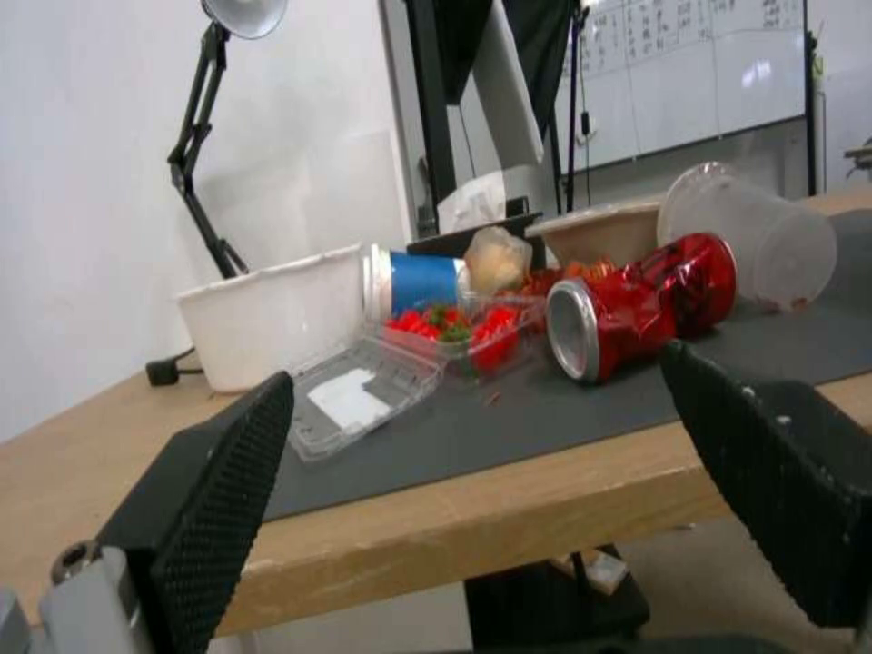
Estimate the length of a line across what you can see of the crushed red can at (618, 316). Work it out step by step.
Real size ≈ 13.2 cm
Opposite edges: (550, 342), (736, 273)
Size in the image = √((736 − 550)² + (342 − 273)²) = 198 px
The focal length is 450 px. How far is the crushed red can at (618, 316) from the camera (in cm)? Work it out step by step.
Depth = focal length × real size / size in the image = 450 × 13.2 / 198 = 30.0 cm
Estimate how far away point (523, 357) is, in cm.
35.8
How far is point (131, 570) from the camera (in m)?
0.070
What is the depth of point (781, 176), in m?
2.912
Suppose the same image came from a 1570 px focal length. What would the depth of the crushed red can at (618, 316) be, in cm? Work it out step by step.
Depth = focal length × real size / size in the image = 1570 × 13.2 / 198 = 104.7 cm
